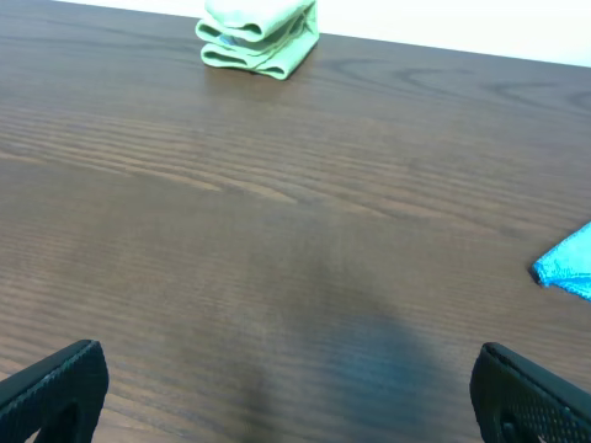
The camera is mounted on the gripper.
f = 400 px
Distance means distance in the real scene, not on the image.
pixel (x=486, y=283) ↔ pixel (x=463, y=155) distance:
6 in
estimated 3D distance, pixel (x=14, y=31) to pixel (x=448, y=409):
25 in
camera range to pixel (x=14, y=31):
20 in
pixel (x=565, y=122) z-depth:
17 in
distance camera to pixel (x=522, y=231):
12 in
depth reading for pixel (x=198, y=403):
8 in
range to pixel (x=486, y=283):
11 in
